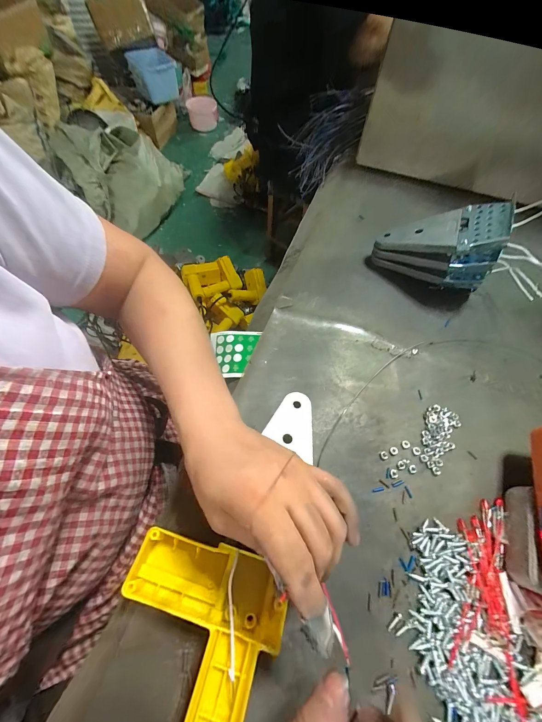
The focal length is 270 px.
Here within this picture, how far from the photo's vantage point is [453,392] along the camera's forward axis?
30.3 centimetres

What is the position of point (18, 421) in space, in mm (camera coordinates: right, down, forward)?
(-136, 33, 144)

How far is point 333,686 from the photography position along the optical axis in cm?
14.3

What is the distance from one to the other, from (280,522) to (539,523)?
224 millimetres

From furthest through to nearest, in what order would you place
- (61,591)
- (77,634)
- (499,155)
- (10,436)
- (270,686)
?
(499,155), (77,634), (61,591), (270,686), (10,436)

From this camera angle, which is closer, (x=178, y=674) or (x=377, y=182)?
(x=178, y=674)

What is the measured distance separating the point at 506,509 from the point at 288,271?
0.360 metres

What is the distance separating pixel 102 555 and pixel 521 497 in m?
0.367

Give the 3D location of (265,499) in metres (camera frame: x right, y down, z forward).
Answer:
(-0.003, 0.075, 0.144)

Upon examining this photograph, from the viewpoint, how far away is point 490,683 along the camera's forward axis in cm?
19.4

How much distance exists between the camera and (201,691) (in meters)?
0.169

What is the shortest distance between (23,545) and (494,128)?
0.740 meters

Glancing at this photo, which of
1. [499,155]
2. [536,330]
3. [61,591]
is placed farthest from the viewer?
[499,155]

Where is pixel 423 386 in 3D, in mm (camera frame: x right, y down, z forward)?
(174, 29, 304)

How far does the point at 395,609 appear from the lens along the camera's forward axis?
210mm

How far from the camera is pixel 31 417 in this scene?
0.489ft

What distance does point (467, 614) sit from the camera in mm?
208

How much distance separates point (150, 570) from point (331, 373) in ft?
0.785

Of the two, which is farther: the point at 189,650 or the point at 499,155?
the point at 499,155

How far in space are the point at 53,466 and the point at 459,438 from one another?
1.131ft

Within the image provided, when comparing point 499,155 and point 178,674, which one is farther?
point 499,155

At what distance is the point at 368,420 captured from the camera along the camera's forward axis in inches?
10.97

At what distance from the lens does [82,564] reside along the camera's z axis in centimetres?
21.8
